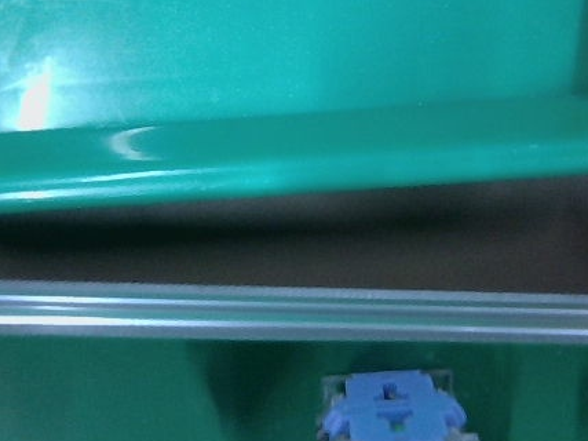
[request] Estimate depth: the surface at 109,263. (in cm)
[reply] About 22.5 cm
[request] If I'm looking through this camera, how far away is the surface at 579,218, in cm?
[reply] About 21.6 cm
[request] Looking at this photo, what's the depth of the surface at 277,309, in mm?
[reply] About 161 mm
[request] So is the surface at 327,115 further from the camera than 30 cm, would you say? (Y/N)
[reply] N
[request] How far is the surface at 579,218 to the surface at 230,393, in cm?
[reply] About 13.4 cm
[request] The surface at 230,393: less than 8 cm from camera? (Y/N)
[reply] N
